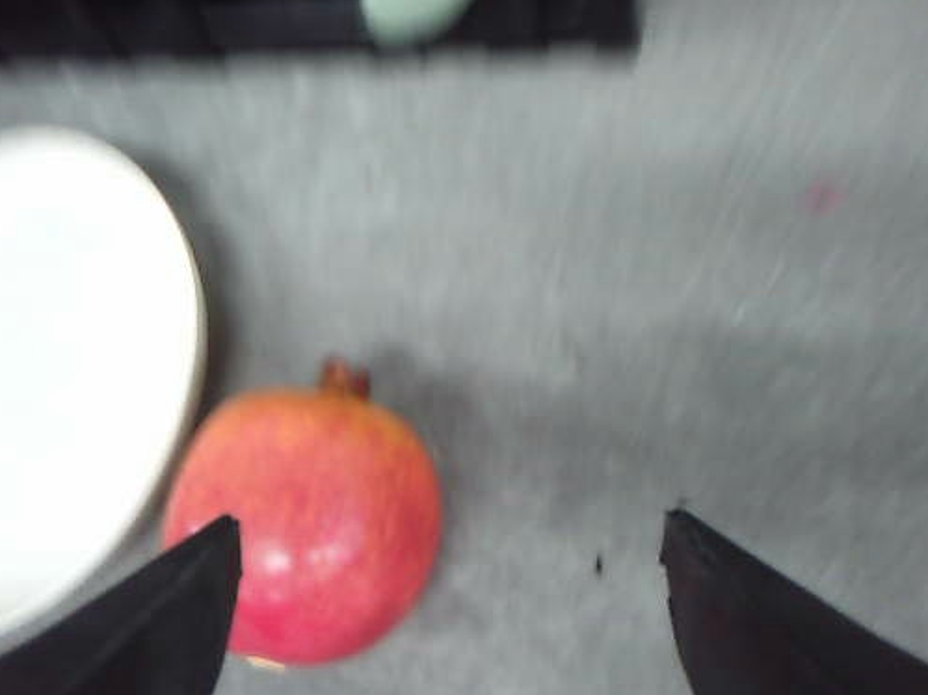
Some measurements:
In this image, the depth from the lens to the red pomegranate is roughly 21.2cm.
